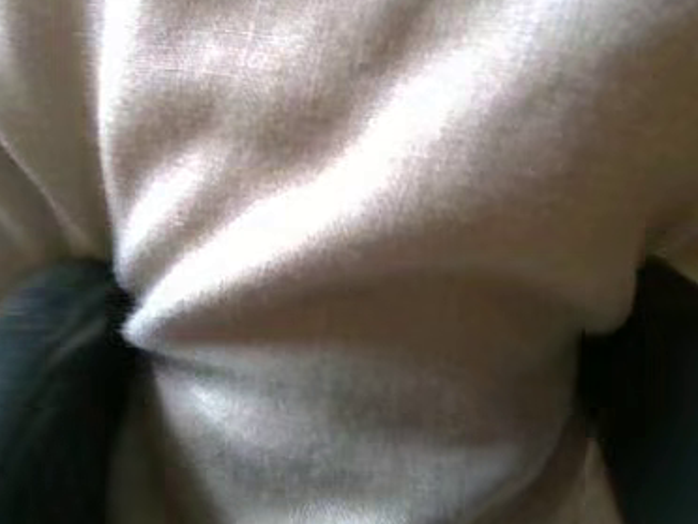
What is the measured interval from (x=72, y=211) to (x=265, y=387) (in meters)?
0.03

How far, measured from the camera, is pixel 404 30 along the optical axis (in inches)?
2.41

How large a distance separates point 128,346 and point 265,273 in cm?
2.4

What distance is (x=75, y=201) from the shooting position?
8.1 centimetres

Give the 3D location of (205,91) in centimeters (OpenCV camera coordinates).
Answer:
(-1.2, -1.5, 6.5)

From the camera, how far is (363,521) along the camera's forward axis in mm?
77

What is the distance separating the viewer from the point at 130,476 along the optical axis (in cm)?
8.4

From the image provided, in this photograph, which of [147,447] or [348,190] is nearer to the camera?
[348,190]

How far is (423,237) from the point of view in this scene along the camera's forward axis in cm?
6.2

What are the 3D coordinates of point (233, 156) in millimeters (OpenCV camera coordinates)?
(-10, -9, 66)

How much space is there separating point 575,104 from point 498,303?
0.02m

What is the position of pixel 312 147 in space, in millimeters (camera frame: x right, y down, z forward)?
(-3, -10, 64)

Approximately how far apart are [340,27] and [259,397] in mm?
37

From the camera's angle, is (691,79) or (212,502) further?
(212,502)

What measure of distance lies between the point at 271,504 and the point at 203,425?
11 millimetres

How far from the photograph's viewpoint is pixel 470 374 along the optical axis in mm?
73

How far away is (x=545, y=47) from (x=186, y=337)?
0.138ft

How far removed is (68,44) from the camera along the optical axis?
0.07m

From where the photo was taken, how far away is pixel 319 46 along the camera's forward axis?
0.06 metres

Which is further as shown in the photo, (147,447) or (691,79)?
(147,447)

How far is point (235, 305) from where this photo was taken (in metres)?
0.07
